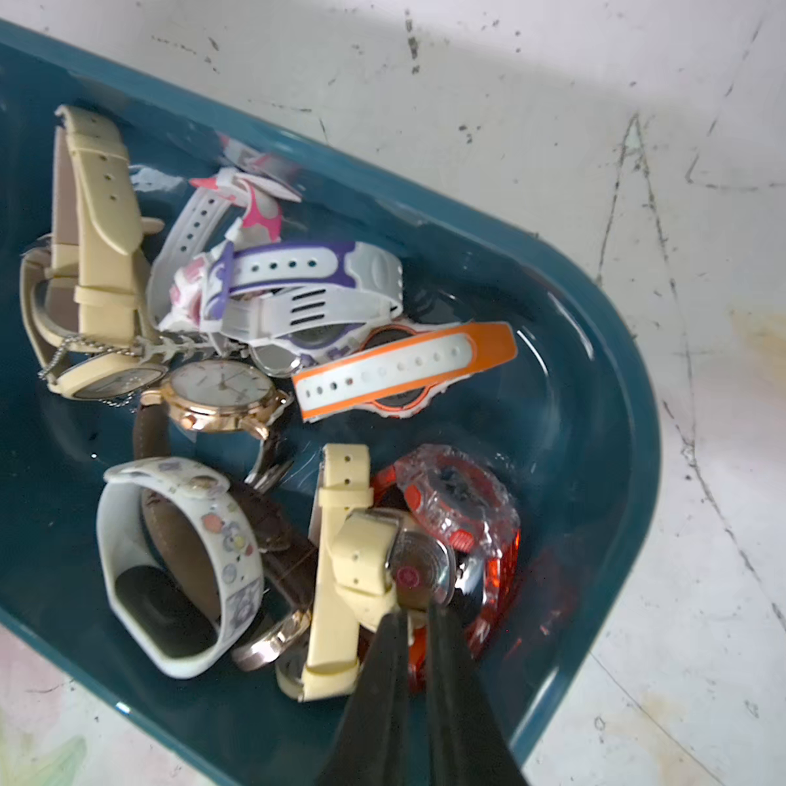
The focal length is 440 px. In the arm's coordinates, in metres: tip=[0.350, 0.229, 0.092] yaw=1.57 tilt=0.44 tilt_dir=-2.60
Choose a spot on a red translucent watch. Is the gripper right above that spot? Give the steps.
Red translucent watch: pixel (458, 504)
Spot straight below the gripper: (445, 551)
Offset right in the image ≈ 0.004 m
Offset up in the image ≈ 0.015 m
Image right, in the arm's axes = (cos(yaw), sin(yaw)) = (cos(1.57), sin(1.57)) = (0.001, 1.000)
Image up, in the arm's axes = (-sin(yaw), cos(yaw)) = (-1.000, 0.001)
Move = offset right · image right + offset up · image up = 0.004 · (0.001, 1.000) + 0.015 · (-1.000, 0.001) = (-0.015, 0.004) m
Goal = tip + move = (0.350, 0.229) + (-0.015, 0.004) = (0.335, 0.233) m
Length of the move = √((-0.015)² + 0.004²) = 0.016 m
Lined up (within 0.02 m)? 0.016 < 0.02, so yes
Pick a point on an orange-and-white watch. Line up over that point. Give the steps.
Orange-and-white watch: pixel (401, 369)
Spot straight below the gripper: (445, 551)
Offset right in the image ≈ -0.013 m
Offset up in the image ≈ 0.052 m
Image right, in the arm's axes = (cos(yaw), sin(yaw)) = (cos(1.57), sin(1.57)) = (0.001, 1.000)
Image up, in the arm's axes = (-sin(yaw), cos(yaw)) = (-1.000, 0.001)
Move = offset right · image right + offset up · image up = -0.013 · (0.001, 1.000) + 0.052 · (-1.000, 0.001) = (-0.052, -0.013) m
Goal = tip + move = (0.350, 0.229) + (-0.052, -0.013) = (0.298, 0.216) m
Length of the move = √((-0.052)² + (-0.013)²) = 0.054 m
Lined up already (within 0.02 m)? 0.054 ≥ 0.02, so no
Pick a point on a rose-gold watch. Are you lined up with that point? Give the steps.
Rose-gold watch: pixel (217, 393)
Spot straight below the gripper: (445, 551)
Offset right in the image ≈ -0.080 m
Offset up in the image ≈ 0.042 m
Image right, in the arm's axes = (cos(yaw), sin(yaw)) = (cos(1.57), sin(1.57)) = (0.001, 1.000)
Image up, in the arm's axes = (-sin(yaw), cos(yaw)) = (-1.000, 0.001)
Move = offset right · image right + offset up · image up = -0.080 · (0.001, 1.000) + 0.042 · (-1.000, 0.001) = (-0.042, -0.080) m
Goal = tip + move = (0.350, 0.229) + (-0.042, -0.080) = (0.308, 0.149) m
Length of the move = √((-0.042)² + (-0.080)²) = 0.090 m
Lined up (within 0.02 m)? 0.090 ≥ 0.02, so no
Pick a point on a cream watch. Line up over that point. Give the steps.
Cream watch: pixel (352, 564)
Spot straight below the gripper: (445, 551)
Offset right in the image ≈ -0.019 m
Offset up in the image ≈ 0.006 m (measured in the arm's xy plane; from this camera angle, the point appears below the landing spot)
Image right, in the arm's axes = (cos(yaw), sin(yaw)) = (cos(1.57), sin(1.57)) = (0.001, 1.000)
Image up, in the arm's axes = (-sin(yaw), cos(yaw)) = (-1.000, 0.001)
Move = offset right · image right + offset up · image up = -0.019 · (0.001, 1.000) + 0.006 · (-1.000, 0.001) = (-0.006, -0.019) m
Goal = tip + move = (0.350, 0.229) + (-0.006, -0.019) = (0.344, 0.210) m
Length of the move = √((-0.006)² + (-0.019)²) = 0.01992 m
Lined up already (within 0.02 m)? 0.01992 < 0.02, so yes
